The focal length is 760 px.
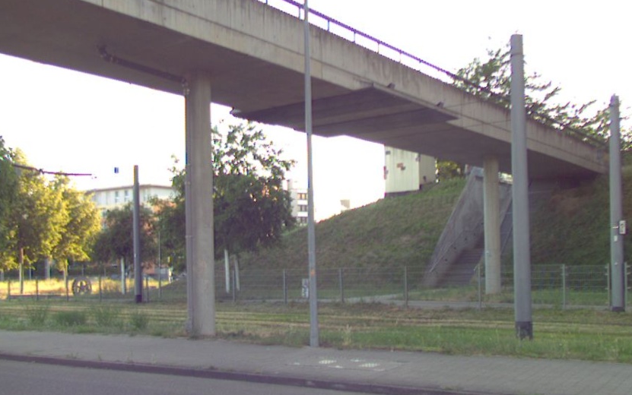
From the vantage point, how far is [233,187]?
33.4 meters

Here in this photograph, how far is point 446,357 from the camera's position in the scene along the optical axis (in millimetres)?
12705

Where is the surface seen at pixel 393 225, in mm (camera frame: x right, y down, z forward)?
(4308, 1584, 44126)

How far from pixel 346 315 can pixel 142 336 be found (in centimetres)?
1068

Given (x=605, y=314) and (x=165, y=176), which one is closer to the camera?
(x=605, y=314)

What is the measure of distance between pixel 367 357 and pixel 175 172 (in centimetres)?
2559

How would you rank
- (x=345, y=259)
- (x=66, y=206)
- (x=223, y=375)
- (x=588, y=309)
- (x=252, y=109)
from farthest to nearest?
(x=66, y=206) → (x=345, y=259) → (x=588, y=309) → (x=252, y=109) → (x=223, y=375)

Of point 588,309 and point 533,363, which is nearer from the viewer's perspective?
point 533,363

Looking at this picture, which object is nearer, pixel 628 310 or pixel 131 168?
pixel 628 310

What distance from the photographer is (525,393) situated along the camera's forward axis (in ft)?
30.6

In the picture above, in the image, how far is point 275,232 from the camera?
1317 inches

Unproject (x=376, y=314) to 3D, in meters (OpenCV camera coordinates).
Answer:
(2.01, 3.89, 26.24)

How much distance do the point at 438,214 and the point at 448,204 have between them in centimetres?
105

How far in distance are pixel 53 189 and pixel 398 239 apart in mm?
30423

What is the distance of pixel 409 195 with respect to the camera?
1857 inches

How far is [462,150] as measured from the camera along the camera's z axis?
30.8 metres

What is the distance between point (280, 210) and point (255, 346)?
1850 cm

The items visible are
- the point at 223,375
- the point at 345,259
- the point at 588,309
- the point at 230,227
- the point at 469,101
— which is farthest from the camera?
the point at 345,259

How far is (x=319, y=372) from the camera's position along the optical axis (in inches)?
444

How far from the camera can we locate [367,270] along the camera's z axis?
132 feet

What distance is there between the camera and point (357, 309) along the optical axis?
27.4 metres

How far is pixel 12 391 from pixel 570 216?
33159 mm

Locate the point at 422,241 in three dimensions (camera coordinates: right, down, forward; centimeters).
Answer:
(560, 236, 4176)
